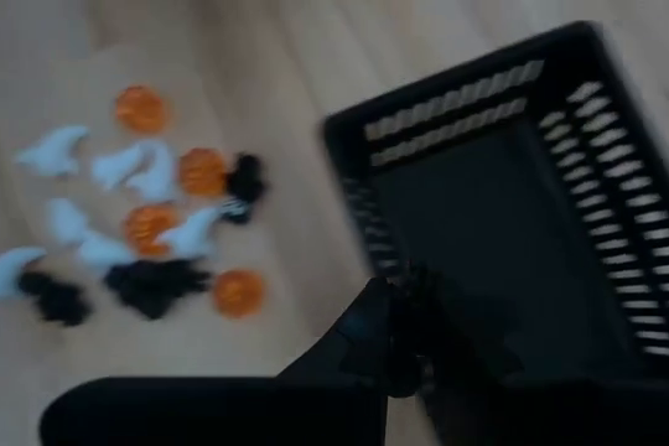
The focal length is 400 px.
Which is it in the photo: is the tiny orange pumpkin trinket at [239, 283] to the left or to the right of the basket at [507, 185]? left
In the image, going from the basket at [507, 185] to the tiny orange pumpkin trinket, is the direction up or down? down
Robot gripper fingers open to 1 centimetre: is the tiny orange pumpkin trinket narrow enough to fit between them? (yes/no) No.
